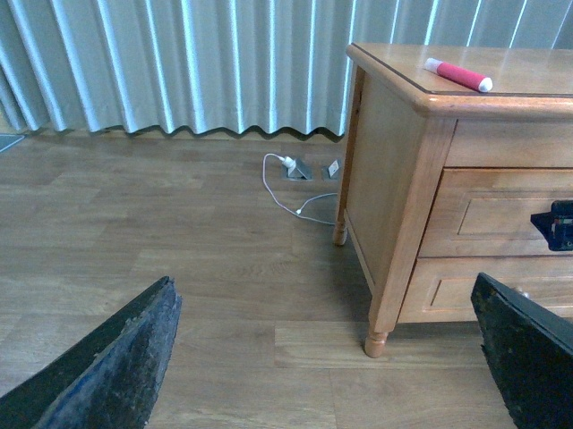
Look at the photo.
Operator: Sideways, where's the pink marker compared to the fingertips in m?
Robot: right: 0.199 metres
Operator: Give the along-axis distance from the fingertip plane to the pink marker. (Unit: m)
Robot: 0.369 metres
